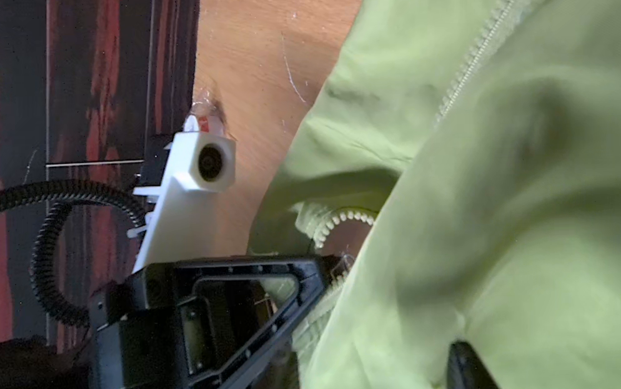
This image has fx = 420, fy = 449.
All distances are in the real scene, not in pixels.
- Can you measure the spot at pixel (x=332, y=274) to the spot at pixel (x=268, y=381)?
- around 11.6 centimetres
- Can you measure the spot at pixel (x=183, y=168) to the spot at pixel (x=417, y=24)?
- around 15.1 centimetres
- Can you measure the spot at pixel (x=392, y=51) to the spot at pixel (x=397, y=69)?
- around 0.8 centimetres
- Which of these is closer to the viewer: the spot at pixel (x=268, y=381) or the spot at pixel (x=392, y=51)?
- the spot at pixel (x=268, y=381)
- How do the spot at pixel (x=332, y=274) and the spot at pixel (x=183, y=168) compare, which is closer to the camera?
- the spot at pixel (x=332, y=274)
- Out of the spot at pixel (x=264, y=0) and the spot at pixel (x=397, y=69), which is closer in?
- the spot at pixel (x=397, y=69)
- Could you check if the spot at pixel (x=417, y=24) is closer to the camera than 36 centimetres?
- yes
